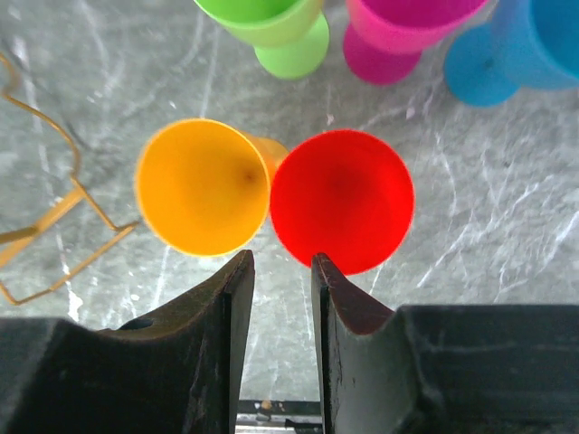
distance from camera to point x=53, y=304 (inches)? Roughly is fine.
Roughly 17 inches.
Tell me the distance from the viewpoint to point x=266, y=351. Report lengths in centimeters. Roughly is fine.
Approximately 41 centimeters.
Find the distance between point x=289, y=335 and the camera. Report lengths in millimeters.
403 millimeters from the camera.
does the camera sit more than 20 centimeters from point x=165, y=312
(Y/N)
N.
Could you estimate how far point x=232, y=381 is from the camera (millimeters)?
Its depth is about 96 millimeters.
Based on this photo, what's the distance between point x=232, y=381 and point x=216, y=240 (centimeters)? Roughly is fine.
They're about 15 centimeters apart.
